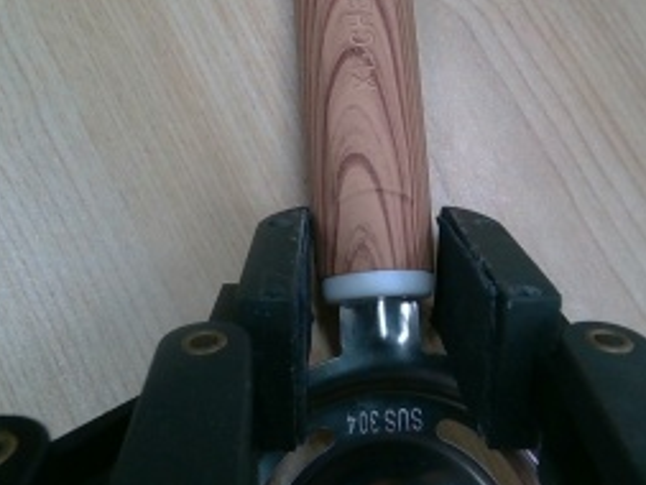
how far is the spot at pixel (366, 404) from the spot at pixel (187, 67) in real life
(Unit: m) approx. 0.081 m
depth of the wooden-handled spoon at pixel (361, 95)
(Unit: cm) approx. 9.1 cm
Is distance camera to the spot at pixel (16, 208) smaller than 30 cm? yes
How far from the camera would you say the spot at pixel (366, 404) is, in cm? approx. 8.1 cm
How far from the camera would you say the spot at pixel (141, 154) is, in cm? approx. 11.8 cm
